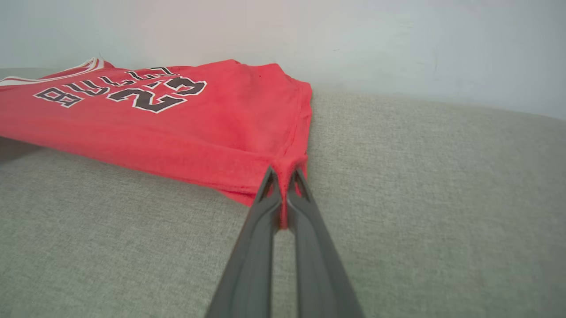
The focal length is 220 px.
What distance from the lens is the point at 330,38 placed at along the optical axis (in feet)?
1.144

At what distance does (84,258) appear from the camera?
0.441ft

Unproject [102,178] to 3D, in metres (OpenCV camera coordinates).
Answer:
(-0.149, 0.018, 0.174)

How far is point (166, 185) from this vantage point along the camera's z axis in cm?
16.9

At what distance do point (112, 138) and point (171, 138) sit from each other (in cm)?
5.4

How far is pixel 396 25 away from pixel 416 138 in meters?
0.217

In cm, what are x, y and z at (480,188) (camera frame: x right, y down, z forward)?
(15.5, 2.6, 16.3)

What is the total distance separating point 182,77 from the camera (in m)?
0.281

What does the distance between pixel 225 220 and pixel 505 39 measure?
448 mm

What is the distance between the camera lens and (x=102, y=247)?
0.455 feet

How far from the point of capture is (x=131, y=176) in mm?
175

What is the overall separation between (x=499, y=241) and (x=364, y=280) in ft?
0.326

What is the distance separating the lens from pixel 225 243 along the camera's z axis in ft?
0.457

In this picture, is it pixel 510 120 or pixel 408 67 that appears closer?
pixel 510 120

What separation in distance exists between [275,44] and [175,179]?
31.0cm

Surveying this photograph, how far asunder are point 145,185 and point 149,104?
0.099m

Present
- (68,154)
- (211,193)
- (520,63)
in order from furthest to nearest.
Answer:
1. (520,63)
2. (68,154)
3. (211,193)

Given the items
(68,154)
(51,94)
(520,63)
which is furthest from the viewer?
(520,63)

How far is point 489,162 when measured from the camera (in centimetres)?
18.0

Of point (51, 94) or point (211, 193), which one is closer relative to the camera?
point (211, 193)

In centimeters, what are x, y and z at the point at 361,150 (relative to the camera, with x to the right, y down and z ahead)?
(7.0, -0.5, 18.9)

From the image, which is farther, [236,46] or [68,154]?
[236,46]

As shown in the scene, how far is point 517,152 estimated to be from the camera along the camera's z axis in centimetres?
18.8
